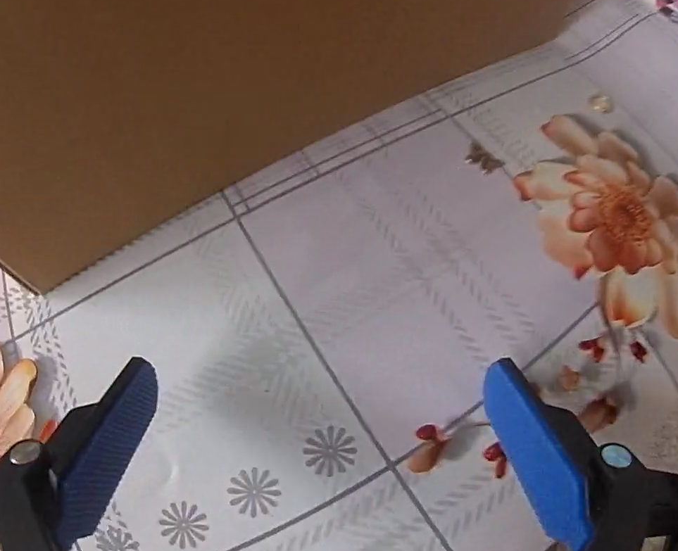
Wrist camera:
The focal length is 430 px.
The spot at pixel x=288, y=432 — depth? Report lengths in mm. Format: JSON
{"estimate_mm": 119}
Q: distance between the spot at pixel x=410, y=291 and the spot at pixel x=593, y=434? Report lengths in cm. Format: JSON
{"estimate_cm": 7.8}
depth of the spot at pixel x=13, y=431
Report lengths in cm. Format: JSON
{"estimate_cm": 11.1}
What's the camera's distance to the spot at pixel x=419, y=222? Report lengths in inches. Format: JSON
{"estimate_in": 5.9}
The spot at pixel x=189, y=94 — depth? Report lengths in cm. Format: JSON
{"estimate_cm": 11.0}
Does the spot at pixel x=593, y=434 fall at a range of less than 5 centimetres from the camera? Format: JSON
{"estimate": false}
